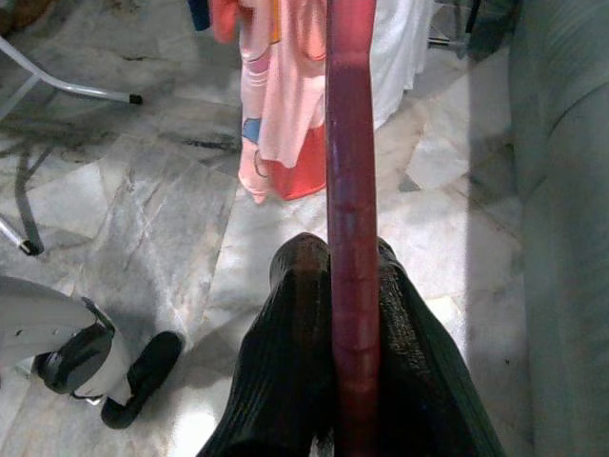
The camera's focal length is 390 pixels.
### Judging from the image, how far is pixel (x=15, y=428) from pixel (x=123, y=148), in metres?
Roughly 0.650 metres.

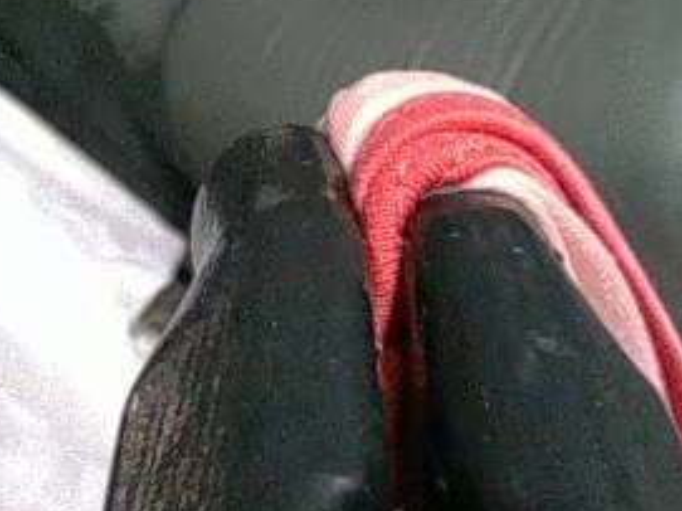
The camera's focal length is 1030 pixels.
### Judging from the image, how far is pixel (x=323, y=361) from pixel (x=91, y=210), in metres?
Roughly 0.666 metres.

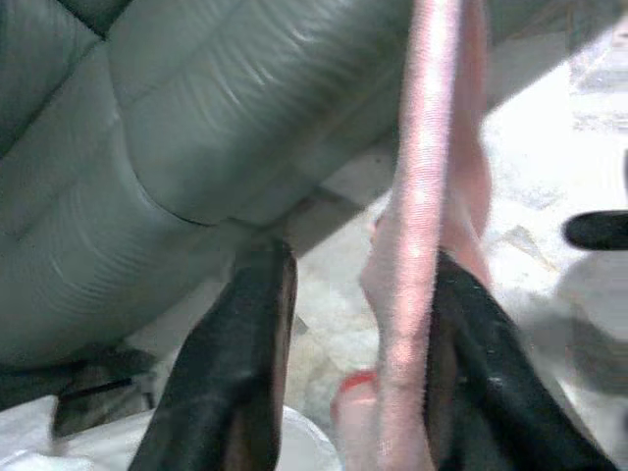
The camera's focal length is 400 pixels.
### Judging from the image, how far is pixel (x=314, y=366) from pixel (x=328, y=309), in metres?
Roughly 0.132 metres.

